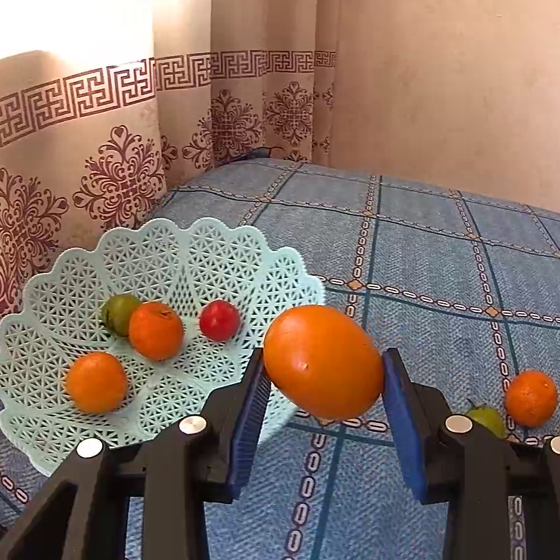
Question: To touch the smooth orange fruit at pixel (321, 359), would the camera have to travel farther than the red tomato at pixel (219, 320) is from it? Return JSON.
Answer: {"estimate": "no"}

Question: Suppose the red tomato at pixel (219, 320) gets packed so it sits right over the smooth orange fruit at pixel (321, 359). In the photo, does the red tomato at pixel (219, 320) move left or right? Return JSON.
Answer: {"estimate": "right"}

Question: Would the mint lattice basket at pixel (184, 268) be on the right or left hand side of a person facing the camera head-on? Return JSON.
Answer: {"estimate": "right"}

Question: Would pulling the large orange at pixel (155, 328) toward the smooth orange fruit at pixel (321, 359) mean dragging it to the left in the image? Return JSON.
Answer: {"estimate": "no"}

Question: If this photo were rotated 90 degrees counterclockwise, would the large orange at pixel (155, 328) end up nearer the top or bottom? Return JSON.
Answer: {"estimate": "bottom"}

